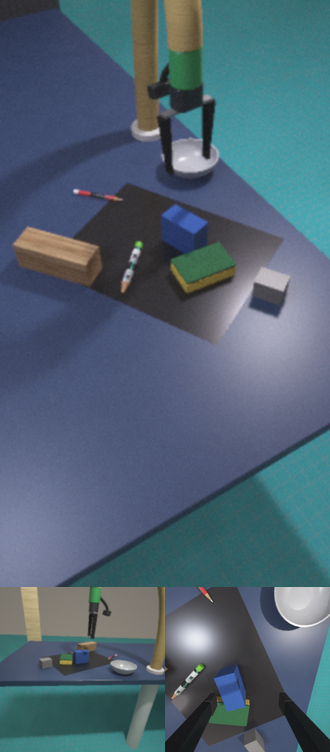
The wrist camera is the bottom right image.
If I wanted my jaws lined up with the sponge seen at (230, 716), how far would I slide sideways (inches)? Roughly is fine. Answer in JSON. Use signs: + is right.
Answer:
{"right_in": -2}
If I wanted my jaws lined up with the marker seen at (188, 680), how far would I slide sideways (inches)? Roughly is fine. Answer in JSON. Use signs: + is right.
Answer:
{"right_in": -6}
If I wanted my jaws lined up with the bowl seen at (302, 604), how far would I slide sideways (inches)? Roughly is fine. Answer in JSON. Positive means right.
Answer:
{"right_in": 5}
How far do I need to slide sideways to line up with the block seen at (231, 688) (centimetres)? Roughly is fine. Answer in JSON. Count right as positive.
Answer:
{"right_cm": -4}
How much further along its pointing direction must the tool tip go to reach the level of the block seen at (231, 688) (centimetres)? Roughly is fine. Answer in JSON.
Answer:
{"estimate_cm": 9}
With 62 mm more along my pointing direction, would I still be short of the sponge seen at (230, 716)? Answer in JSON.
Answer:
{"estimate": true}
